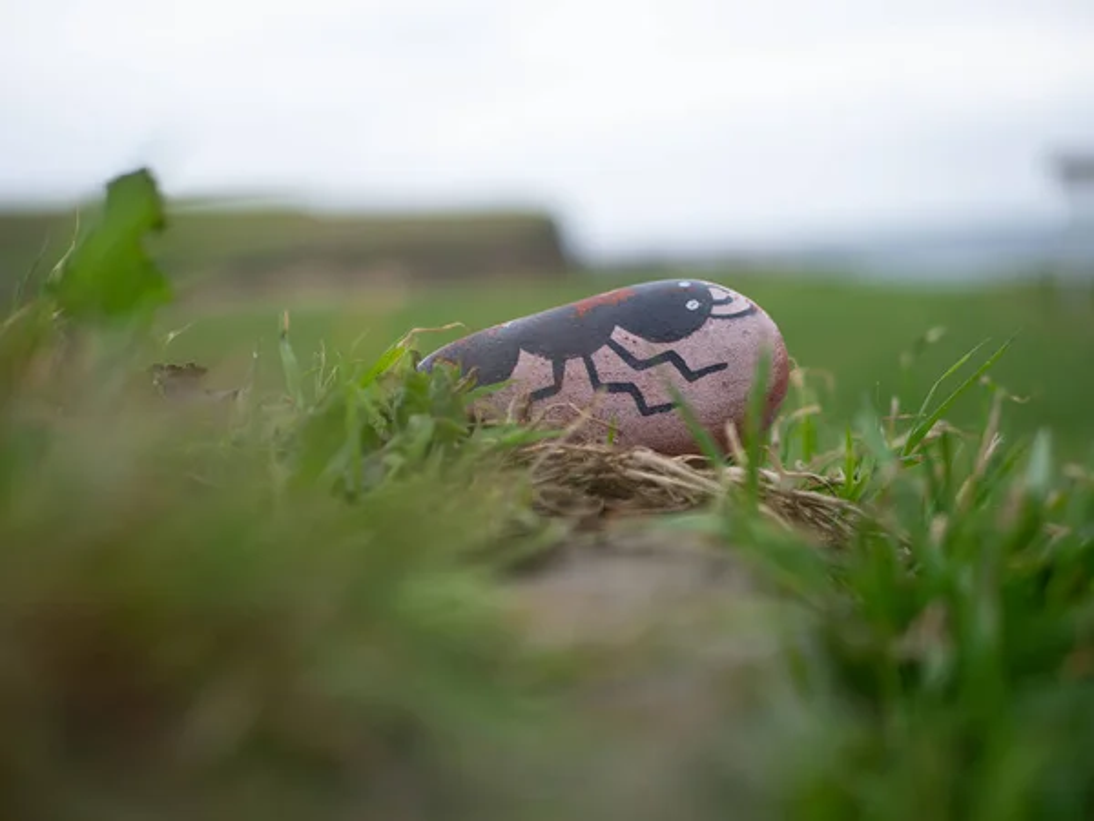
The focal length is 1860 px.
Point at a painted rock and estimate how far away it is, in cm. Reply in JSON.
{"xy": [631, 363], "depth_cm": 46.0}
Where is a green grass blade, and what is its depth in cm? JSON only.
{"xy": [952, 396], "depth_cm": 42.3}
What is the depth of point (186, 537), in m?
0.309
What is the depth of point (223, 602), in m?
0.307
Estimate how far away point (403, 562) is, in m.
0.324
